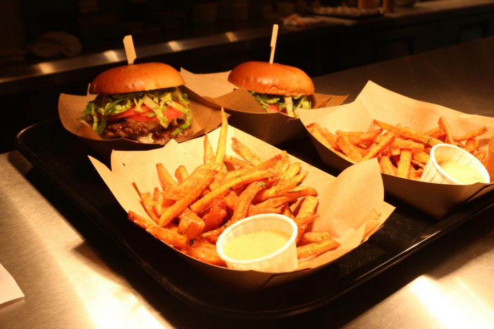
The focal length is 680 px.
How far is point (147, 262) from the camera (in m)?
0.49
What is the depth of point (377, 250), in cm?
50.8
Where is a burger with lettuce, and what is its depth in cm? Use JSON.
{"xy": [139, 104], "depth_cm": 72.1}
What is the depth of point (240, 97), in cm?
73.0
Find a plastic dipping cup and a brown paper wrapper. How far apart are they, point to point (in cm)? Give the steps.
Plastic dipping cup: pixel (268, 260), depth ~ 44.4 cm
Brown paper wrapper: pixel (324, 183), depth ~ 55.0 cm
Offset across the image ~ 6.8 cm
Depth offset = 55.0 - 44.4 = 10.6 cm
Straight-line distance = sqrt(offset across the image**2 + depth offset**2) = sqrt(6.8**2 + 10.6**2) = 12.6 cm
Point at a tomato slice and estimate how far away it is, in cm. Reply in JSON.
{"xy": [145, 114], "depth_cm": 72.6}
